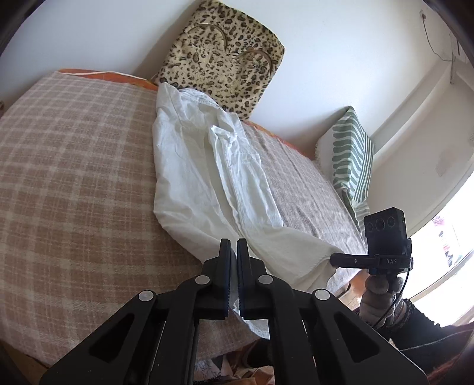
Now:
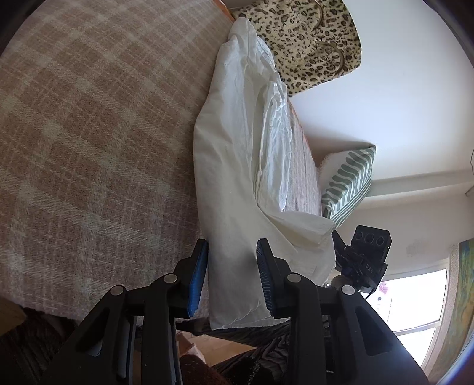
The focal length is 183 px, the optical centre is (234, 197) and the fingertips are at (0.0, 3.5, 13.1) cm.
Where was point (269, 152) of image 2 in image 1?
[237, 190]
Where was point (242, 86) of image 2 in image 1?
[185, 150]
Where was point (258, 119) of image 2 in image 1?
[213, 168]
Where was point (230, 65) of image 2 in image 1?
[164, 142]
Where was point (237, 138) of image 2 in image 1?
[197, 199]
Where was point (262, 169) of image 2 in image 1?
[236, 208]
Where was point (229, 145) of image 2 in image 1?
[190, 211]
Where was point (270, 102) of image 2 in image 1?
[216, 146]
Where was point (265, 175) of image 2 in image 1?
[242, 211]
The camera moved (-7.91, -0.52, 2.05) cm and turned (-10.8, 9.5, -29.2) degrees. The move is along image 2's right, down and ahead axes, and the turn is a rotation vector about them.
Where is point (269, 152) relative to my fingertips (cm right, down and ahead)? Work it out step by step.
Match in image 1: (237, 190)
Lens distortion: small
Without the rotation = (237, 190) rotated by (10.8, -9.5, 29.2) degrees = (219, 151)
Parallax in x = 219 - 269 = -50 px
Pixels from centre = 219 - 234 = -15 px
Depth = (focal length × move right - pixels from centre × move ahead) / parallax = (183 × (-7.91) - (-15) × 2.05) / (-50) = (-1447.53 - (-30.75)) / (-50) = -1416.78 / (-50) = 28.3 cm
Right of the camera ≈ 5.6 cm
Down from the camera ≈ -7.1 cm
Offset = (right, down, depth) - fingertips = (5.6, -7.1, 28.3) - (0.0, 3.5, 13.1) = (5.6, -10.6, 15.2) cm
Would the fingertips close on that exact spot? no
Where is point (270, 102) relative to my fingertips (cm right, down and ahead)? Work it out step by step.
Match in image 1: (216, 146)
Lens distortion: too large to triangulate
Depth by eye ≈ 28.7 cm
Right of the camera ≈ 6.3 cm
Down from the camera ≈ -16.9 cm
Offset = (right, down, depth) - fingertips = (6.3, -16.9, 28.7) - (0.0, 3.5, 13.1) = (6.3, -20.4, 15.6) cm
Would the fingertips close on that exact spot? no
